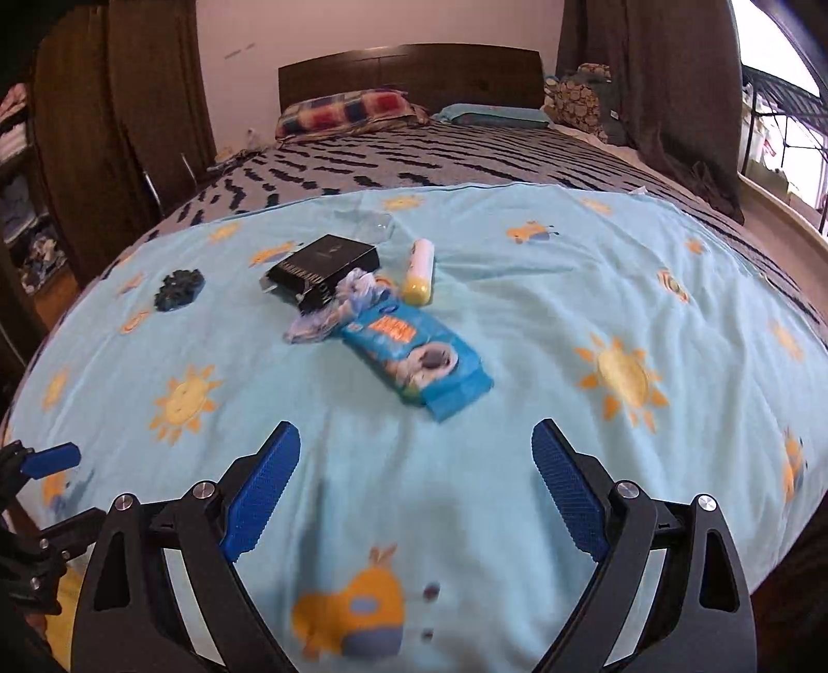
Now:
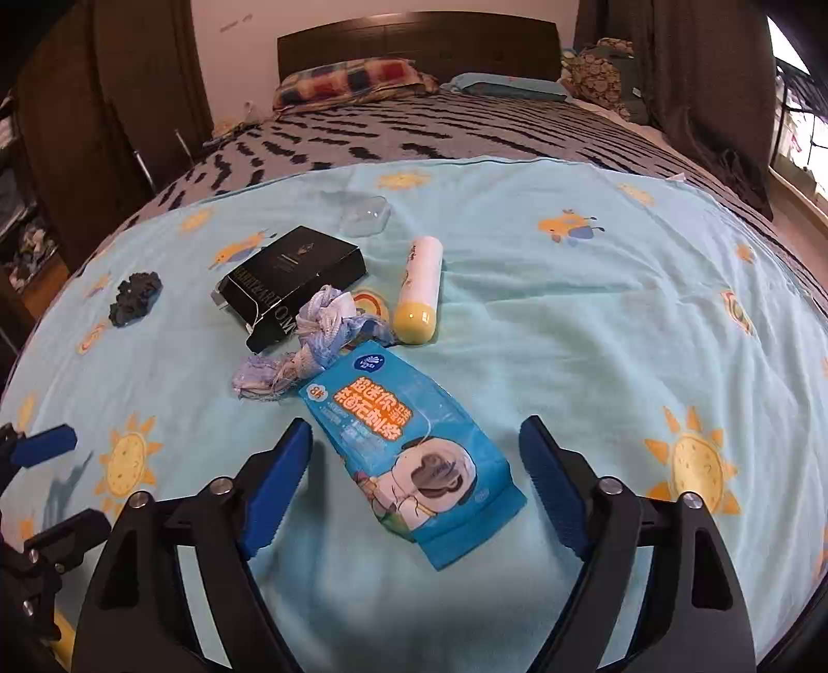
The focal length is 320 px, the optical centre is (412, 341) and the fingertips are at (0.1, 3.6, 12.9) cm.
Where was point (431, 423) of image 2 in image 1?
[430, 335]
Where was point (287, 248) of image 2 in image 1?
[320, 248]
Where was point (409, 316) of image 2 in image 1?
[413, 287]
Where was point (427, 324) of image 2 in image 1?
[425, 292]
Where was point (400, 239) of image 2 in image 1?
[403, 243]
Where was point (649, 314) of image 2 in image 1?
[586, 285]
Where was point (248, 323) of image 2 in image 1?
[299, 293]
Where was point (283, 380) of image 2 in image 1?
[328, 325]
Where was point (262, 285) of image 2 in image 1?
[306, 271]
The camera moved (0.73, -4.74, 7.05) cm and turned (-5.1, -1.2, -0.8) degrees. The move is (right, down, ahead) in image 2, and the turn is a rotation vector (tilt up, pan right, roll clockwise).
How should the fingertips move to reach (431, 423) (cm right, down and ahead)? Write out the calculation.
In image 1: (430, 335)
Lens distortion: small
Without the rotation = (430, 335) rotated by (5.1, 1.2, 0.8) degrees = (437, 307)
Parallax in y = 307 - 423 = -116 px
Pixels from centre = 307 - 341 = -34 px
Depth = (focal length × move down - pixels from centre × move ahead) / parallax = (320 × (-4.74) - (-34) × 7.05) / (-116) = (-1516.8 - (-239.7)) / (-116) = -1277.1 / (-116) = 11.0 cm
Right of the camera = (x - centre x) × depth / focal length = (431 - 412) × 11.0 / 320 = 0.7 cm
Down from the camera = (y - centre y) × depth / focal length = (423 - 341) × 11.0 / 320 = 2.8 cm
From the fingertips = (right, down, depth) - fingertips = (0.7, 2.8, 11.0) - (0.1, 3.6, 12.9) = (0.6, -0.8, -1.9) cm
If I closed now, would that point be between the fingertips? maybe
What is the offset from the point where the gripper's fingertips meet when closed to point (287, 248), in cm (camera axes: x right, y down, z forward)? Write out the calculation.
In image 1: (320, 248)
Lens distortion: too large to triangulate
Estimated depth ≈ 19.6 cm
Right of the camera ≈ -8.4 cm
Down from the camera ≈ -6.2 cm
From the fingertips = (right, down, depth) - fingertips = (-8.4, -6.2, 19.6) - (0.1, 3.6, 12.9) = (-8.5, -9.8, 6.7) cm
If I closed now, would that point be between the fingertips? no
